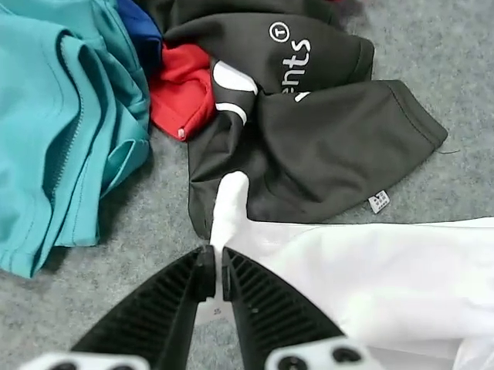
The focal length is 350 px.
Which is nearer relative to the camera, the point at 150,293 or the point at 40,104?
the point at 150,293

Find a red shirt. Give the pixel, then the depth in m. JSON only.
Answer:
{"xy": [181, 97], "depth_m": 0.252}

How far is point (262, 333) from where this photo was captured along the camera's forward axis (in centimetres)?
8.6

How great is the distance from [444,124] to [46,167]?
27.7 centimetres

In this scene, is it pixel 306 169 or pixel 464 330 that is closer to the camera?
pixel 464 330

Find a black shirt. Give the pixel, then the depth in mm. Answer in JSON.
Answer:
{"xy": [325, 146], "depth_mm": 248}

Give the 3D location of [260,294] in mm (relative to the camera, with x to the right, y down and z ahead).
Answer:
(6, 32, 100)

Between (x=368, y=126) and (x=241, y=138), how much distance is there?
9.6cm

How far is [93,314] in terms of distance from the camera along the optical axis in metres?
0.21

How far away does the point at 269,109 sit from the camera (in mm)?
220

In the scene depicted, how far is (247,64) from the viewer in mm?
213

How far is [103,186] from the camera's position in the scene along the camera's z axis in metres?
0.22

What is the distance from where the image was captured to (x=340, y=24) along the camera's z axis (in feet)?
0.99

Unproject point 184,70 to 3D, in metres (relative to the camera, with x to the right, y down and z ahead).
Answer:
(-0.038, -0.078, 0.247)

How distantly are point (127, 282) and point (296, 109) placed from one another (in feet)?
0.50

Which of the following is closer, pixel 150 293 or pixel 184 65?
pixel 150 293

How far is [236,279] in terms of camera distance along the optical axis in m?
0.11

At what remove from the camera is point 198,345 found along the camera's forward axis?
209 millimetres

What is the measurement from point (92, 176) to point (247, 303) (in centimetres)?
15.5

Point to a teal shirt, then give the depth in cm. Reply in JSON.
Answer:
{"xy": [54, 131], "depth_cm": 21.4}

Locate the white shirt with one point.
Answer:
(371, 277)
